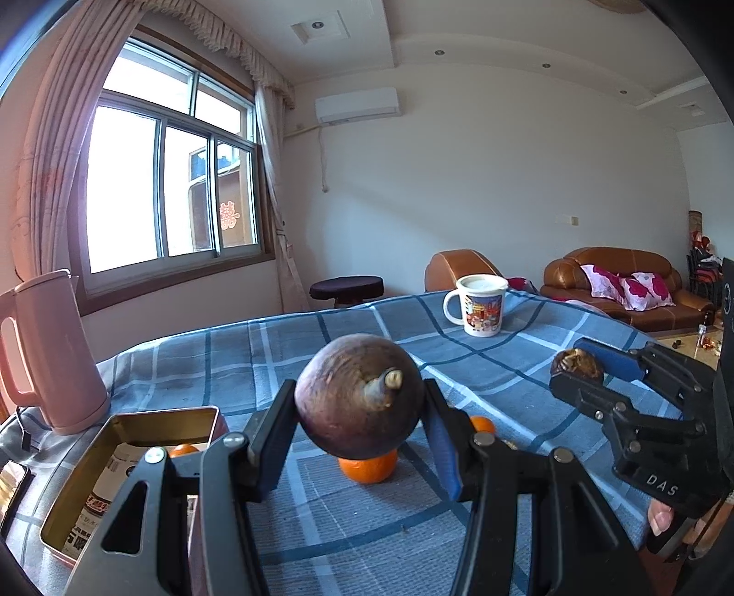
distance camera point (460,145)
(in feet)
7.0 feet

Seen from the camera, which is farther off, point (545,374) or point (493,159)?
point (493,159)

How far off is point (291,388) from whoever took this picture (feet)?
0.3 feet

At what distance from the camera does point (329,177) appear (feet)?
8.0 feet

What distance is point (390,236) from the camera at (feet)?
8.2 feet

